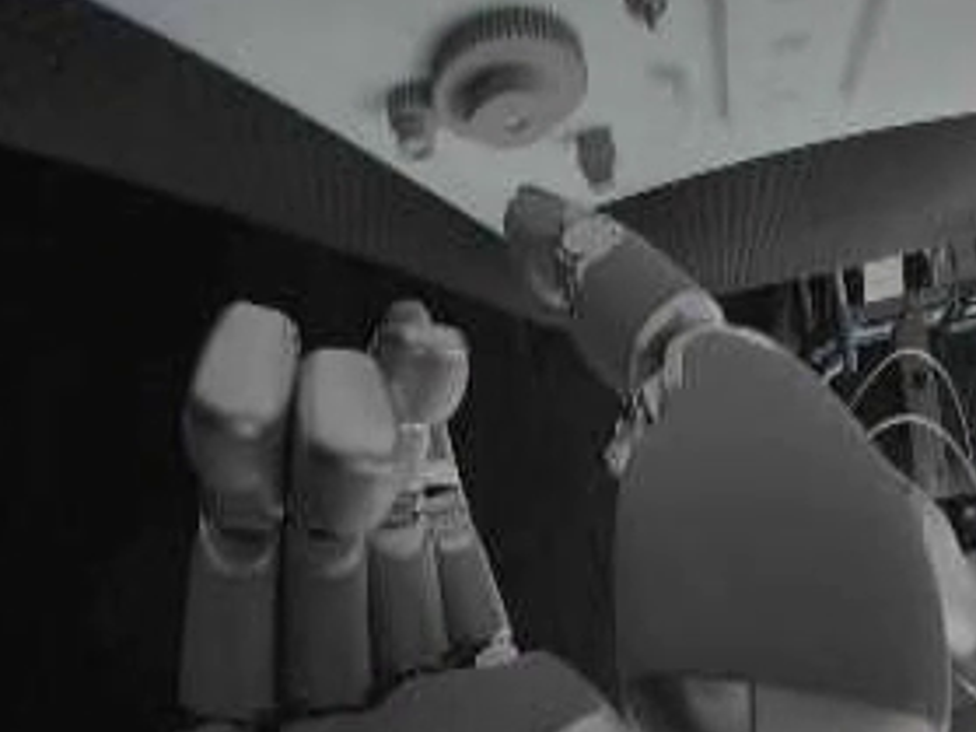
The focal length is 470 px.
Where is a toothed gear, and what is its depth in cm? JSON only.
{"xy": [498, 75], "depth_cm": 15.4}
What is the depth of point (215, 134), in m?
0.168
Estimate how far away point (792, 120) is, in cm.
21.5
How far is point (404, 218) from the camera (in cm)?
29.3
